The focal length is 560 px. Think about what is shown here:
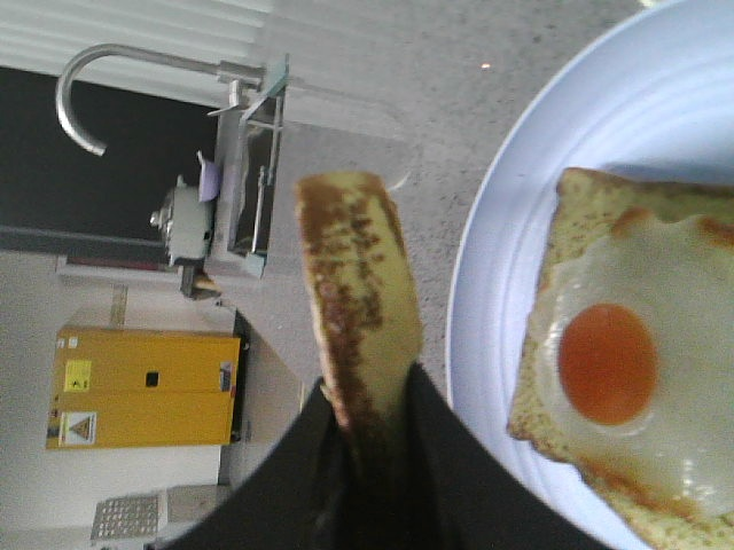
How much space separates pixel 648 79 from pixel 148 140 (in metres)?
1.920

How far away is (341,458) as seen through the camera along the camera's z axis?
0.089 m

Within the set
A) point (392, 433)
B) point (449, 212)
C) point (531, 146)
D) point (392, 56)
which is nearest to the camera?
point (392, 433)

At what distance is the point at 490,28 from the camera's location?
0.338m

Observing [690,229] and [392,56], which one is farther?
[392,56]

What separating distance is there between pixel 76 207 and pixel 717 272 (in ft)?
6.608

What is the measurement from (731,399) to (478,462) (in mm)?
98

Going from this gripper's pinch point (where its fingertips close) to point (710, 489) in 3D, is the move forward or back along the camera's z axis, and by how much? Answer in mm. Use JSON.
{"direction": "forward", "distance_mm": 27}

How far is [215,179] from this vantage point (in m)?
1.797

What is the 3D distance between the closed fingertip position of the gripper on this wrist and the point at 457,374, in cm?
17.1

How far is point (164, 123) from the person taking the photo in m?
1.918

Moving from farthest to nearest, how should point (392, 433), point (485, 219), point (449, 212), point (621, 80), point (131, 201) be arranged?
point (131, 201) > point (449, 212) > point (485, 219) > point (621, 80) > point (392, 433)

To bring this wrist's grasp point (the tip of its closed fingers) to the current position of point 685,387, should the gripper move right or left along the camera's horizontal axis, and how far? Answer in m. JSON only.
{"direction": "right", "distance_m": 0.083}

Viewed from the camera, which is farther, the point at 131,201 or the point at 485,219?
the point at 131,201

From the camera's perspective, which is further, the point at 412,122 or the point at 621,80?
the point at 412,122

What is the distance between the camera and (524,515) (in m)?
0.066

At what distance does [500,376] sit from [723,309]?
0.134 meters

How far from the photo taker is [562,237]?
22.1 centimetres

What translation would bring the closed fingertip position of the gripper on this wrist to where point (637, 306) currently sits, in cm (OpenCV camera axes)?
(7.9, -1.8, 5.4)

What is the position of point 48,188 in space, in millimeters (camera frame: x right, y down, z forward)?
(-1013, -236, 1834)

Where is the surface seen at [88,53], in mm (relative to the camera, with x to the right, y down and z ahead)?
(-528, -401, 1097)

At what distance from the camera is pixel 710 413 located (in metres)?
0.145

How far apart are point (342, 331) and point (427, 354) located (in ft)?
0.930

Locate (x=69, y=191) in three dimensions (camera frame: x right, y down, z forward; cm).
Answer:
(-95.8, -22.7, 185.5)

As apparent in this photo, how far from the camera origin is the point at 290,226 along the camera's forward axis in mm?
787

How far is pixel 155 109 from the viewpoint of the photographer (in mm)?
1904

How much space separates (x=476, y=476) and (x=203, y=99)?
1960 mm
